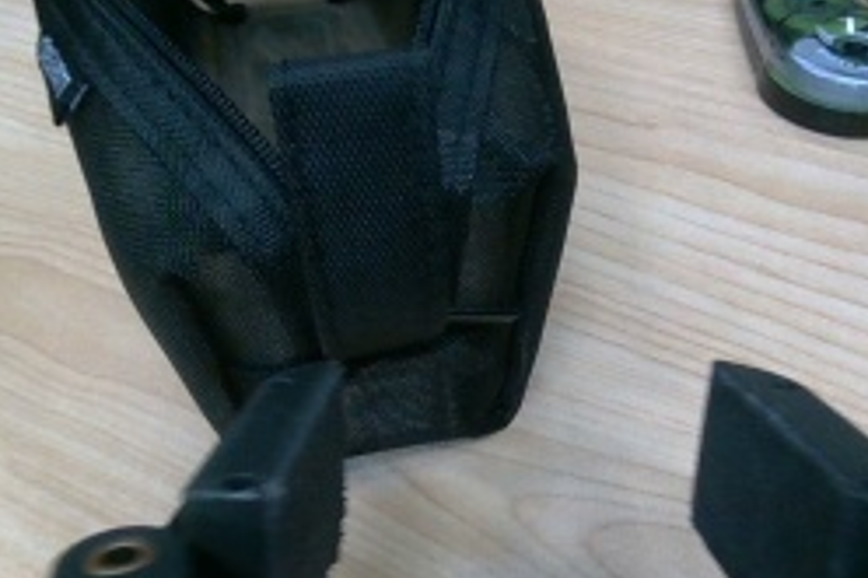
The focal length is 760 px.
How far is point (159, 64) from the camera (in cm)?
11.0
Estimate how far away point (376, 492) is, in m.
0.148
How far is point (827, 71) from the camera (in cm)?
20.9
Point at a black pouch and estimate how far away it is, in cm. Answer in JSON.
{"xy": [320, 138], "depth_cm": 9.8}
